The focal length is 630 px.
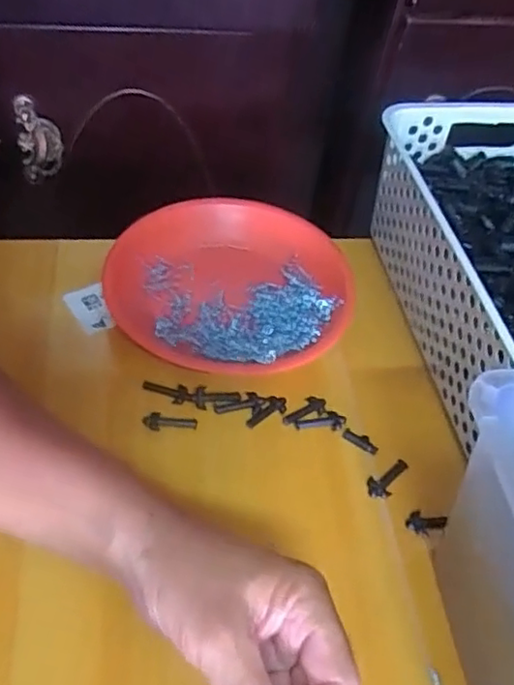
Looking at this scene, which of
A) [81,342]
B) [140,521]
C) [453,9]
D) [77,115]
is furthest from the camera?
[81,342]

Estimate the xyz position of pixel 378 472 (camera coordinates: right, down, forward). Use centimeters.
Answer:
(8.0, 8.7, 42.0)

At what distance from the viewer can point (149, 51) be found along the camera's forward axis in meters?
0.532

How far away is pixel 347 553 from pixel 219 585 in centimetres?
13.2

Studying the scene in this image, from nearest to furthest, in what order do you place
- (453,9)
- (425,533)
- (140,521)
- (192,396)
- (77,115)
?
(140,521) < (425,533) < (192,396) < (453,9) < (77,115)

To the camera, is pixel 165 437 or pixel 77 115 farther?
pixel 77 115

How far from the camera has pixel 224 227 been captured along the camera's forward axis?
0.549 metres

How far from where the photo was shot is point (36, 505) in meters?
0.324

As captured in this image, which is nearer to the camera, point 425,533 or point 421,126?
point 425,533

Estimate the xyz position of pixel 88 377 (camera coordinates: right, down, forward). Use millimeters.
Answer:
(-185, 39, 669)

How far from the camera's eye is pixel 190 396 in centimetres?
43.9

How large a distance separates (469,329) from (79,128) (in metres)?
0.390

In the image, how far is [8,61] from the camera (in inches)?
20.45

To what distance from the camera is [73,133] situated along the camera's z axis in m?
0.573

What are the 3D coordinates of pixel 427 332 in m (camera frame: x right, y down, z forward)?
(0.126, -0.007, 0.477)

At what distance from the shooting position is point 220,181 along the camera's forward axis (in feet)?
2.145

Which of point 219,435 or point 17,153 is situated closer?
point 219,435

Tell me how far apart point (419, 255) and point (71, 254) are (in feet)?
1.111

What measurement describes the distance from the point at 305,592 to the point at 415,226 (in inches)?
11.37

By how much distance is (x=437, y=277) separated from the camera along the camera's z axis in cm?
44.8

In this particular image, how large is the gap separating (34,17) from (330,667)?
50.3 cm

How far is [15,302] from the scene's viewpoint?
641 mm

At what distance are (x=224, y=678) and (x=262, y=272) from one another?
35.5 centimetres
